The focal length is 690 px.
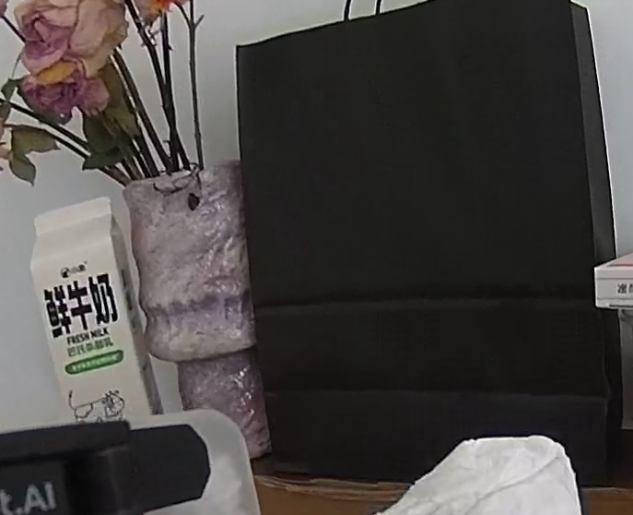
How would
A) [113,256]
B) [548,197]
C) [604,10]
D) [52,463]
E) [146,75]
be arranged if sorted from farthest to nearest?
[146,75] > [113,256] > [604,10] > [548,197] > [52,463]

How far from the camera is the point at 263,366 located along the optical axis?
51.7cm

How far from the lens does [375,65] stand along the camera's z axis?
1.476 ft

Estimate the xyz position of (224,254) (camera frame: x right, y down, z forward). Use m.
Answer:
(-0.071, -0.004, 0.527)

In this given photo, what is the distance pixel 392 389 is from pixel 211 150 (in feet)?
0.98

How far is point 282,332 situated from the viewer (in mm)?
504

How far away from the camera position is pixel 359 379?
47.6 centimetres

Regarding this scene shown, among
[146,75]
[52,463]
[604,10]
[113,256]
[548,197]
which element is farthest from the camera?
[146,75]

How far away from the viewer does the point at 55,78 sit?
0.45 m

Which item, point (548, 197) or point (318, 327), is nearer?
point (548, 197)

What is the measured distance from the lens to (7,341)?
0.86 meters

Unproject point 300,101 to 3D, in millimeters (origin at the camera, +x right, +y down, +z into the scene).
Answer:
(-14, -110, 479)

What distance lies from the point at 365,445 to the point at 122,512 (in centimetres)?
38.8

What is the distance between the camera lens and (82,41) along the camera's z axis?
452mm

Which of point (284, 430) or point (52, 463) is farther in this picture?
point (284, 430)

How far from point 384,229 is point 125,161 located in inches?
9.28

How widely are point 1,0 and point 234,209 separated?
30.7 centimetres

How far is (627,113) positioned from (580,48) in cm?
11.4

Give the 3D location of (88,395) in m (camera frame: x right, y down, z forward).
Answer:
(-0.189, 0.102, 0.533)

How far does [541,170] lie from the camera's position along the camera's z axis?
1.283 ft

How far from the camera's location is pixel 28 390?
85.3 cm

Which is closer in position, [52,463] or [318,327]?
[52,463]

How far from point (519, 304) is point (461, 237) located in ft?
0.18
